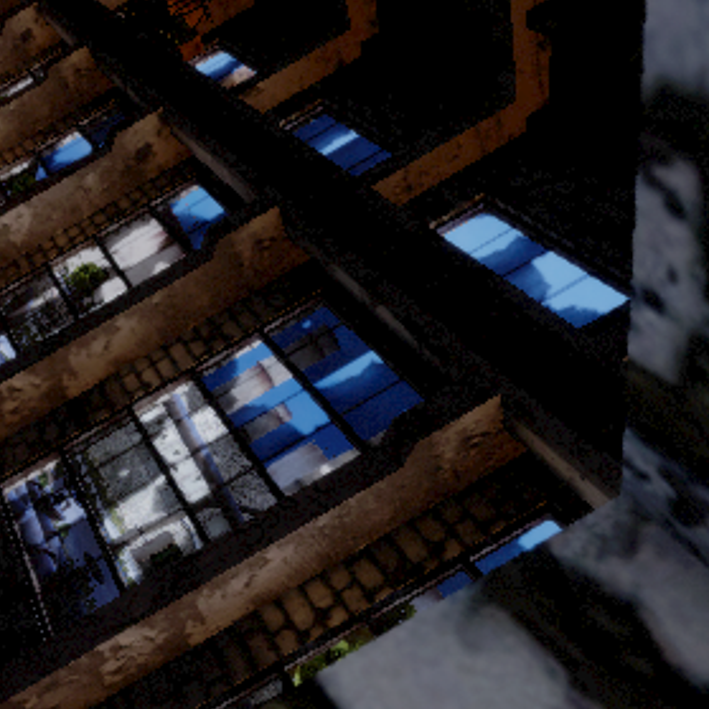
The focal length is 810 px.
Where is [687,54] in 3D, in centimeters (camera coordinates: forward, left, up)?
(52, -17, 15)

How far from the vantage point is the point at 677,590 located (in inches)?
29.6

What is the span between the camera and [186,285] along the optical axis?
433 inches

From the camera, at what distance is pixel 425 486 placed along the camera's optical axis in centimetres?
818

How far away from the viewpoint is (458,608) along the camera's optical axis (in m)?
0.77

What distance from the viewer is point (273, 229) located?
11.3m

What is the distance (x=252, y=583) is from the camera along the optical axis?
7.62m

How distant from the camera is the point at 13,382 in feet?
33.6

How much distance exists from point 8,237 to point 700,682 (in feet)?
48.2

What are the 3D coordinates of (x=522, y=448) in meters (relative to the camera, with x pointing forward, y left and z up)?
(8.65, -1.58, -1.01)

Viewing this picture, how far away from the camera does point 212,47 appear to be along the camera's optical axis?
18239 millimetres

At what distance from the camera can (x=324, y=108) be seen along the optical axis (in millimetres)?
15068

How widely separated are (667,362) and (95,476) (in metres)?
43.9

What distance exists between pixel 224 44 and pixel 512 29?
8.24 m

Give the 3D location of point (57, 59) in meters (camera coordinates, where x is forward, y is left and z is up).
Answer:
(17.25, 6.36, 6.10)

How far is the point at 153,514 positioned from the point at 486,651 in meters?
41.5

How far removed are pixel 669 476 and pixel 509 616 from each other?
0.18 metres
